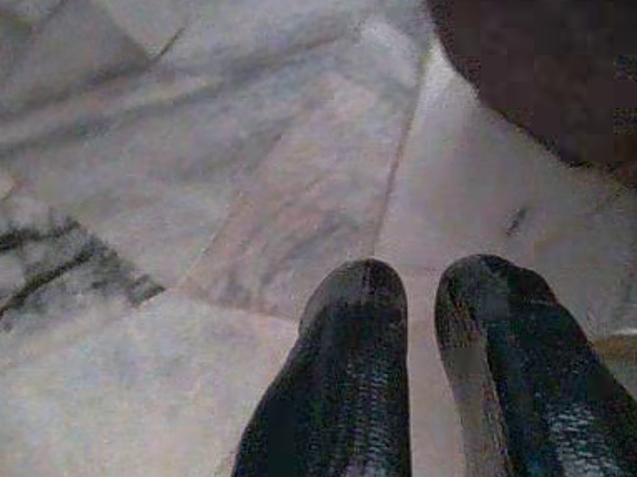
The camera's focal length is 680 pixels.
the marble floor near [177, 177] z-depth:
0.710 metres
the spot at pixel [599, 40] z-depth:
0.322 metres
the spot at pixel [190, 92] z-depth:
0.723 metres
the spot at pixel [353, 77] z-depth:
0.690 metres
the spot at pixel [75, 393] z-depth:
0.691 metres
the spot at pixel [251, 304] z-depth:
0.670 metres
